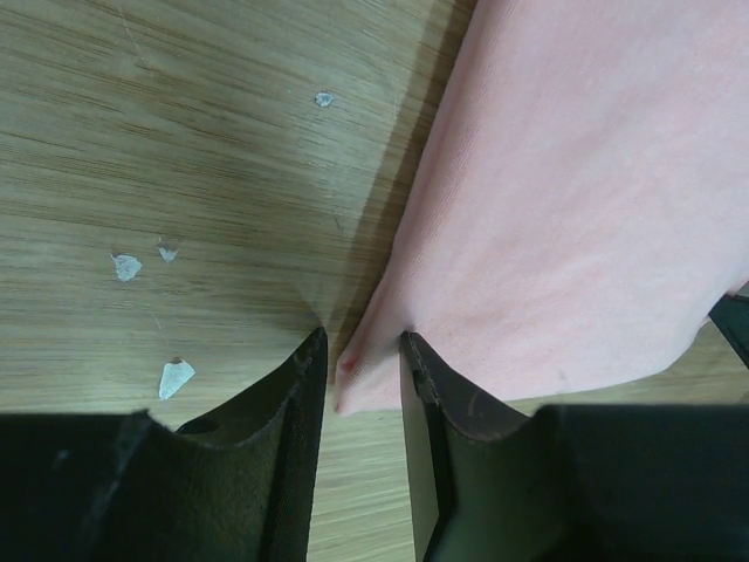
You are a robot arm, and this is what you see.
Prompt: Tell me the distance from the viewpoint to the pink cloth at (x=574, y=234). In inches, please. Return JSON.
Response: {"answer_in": 6.4}

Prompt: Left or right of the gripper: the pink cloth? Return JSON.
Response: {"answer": "right"}

